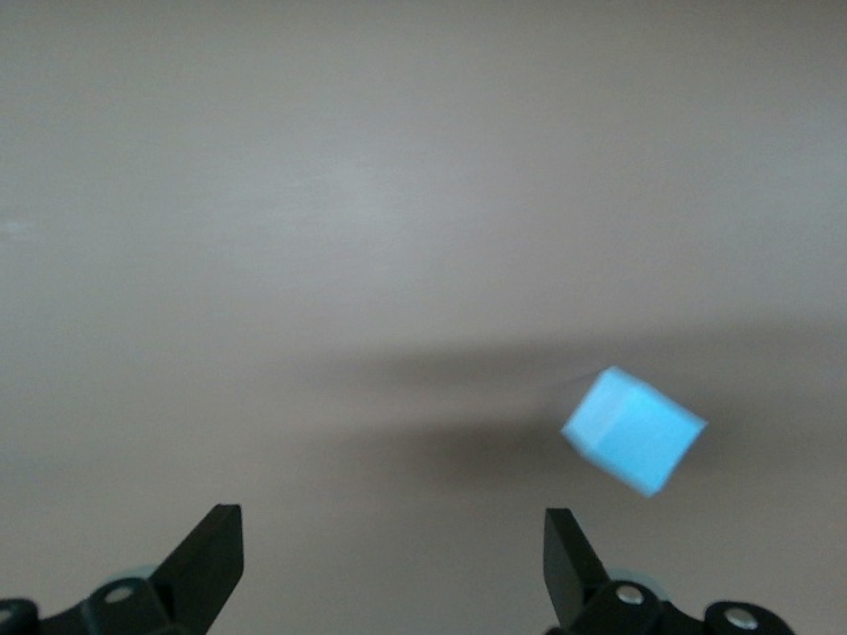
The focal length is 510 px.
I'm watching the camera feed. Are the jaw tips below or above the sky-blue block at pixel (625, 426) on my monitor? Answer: In the image, the jaw tips are below the sky-blue block at pixel (625, 426).
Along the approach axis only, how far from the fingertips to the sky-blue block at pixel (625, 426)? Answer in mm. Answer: Looking down the gripper's axis, the fingertips are behind the sky-blue block at pixel (625, 426) by 140 millimeters.
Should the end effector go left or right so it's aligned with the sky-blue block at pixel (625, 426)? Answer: The sky-blue block at pixel (625, 426) lies to the gripper's right.
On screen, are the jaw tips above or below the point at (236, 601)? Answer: In the picture, the jaw tips are above the point at (236, 601).
